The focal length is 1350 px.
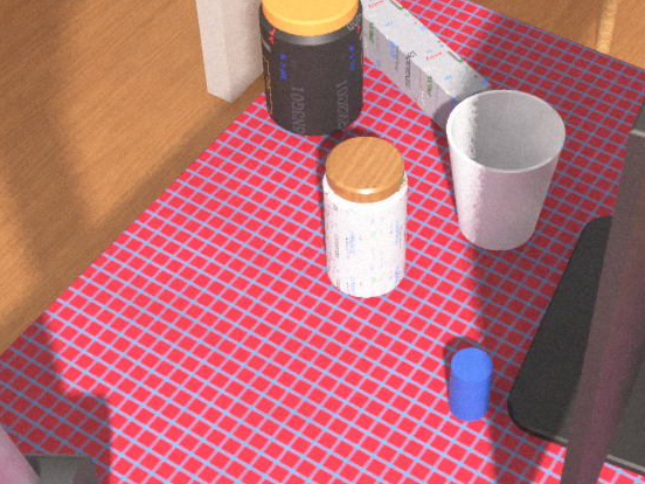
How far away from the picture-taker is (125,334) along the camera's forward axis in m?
1.029

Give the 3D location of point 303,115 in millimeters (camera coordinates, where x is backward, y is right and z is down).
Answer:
(-1135, -16, -107)

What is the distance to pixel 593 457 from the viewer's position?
68.6 cm

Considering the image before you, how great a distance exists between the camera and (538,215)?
41.71 inches

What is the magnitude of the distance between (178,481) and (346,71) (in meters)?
0.370

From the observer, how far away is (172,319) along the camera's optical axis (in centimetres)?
103.7

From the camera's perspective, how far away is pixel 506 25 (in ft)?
4.095

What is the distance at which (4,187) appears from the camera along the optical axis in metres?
2.406

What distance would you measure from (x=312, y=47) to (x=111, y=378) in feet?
1.003

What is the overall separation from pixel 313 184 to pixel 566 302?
23.7 cm

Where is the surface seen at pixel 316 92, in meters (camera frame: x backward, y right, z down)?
(-1.114, -0.005, -0.123)

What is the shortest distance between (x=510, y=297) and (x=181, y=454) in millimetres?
280

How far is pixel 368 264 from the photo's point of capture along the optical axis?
100.7 cm

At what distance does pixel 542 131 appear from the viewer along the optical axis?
1043 millimetres

